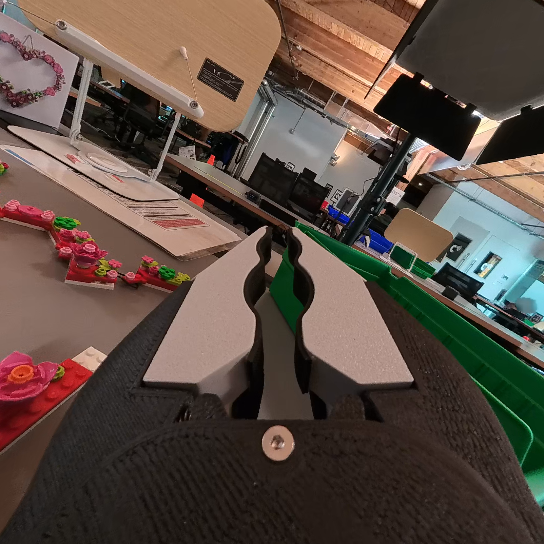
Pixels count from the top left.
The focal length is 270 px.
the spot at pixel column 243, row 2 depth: 16.8 in
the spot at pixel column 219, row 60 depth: 17.2 in
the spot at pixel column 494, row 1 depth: 9.7 in
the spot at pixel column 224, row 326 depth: 3.2 in
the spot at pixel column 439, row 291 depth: 68.5 in
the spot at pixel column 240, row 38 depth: 17.2 in
